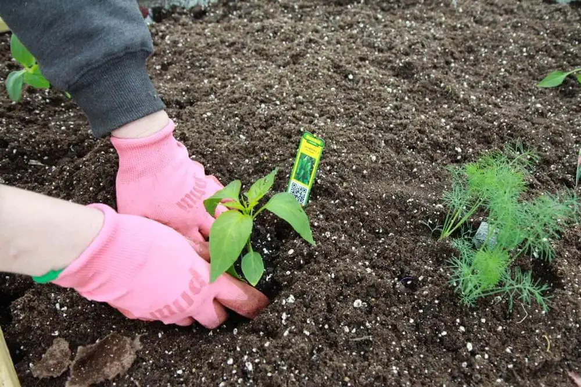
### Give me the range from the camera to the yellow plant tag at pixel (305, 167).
Maybe 67.6 centimeters.

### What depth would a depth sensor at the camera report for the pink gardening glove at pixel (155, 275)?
Maybe 60.9 centimeters.

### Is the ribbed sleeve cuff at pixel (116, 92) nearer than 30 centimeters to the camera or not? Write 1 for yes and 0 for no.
0

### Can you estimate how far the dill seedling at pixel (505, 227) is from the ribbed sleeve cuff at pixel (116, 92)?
Close to 44.0 centimeters.

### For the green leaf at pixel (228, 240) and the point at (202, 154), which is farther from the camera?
Probably the point at (202, 154).

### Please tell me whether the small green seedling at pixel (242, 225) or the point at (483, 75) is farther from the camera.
Probably the point at (483, 75).

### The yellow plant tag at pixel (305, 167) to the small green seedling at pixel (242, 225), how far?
Best guess: 12.6 centimeters.

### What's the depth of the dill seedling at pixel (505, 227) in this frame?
I'd say 65.8 centimeters.

